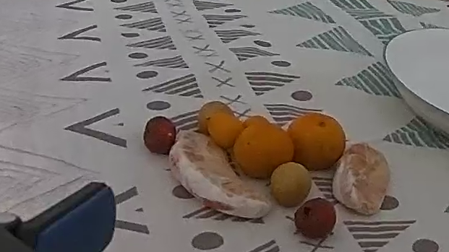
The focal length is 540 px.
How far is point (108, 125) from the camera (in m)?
0.377
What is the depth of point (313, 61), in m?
0.523
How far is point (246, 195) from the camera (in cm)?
32.0
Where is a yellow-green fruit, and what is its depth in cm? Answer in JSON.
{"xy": [290, 183], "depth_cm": 33.3}
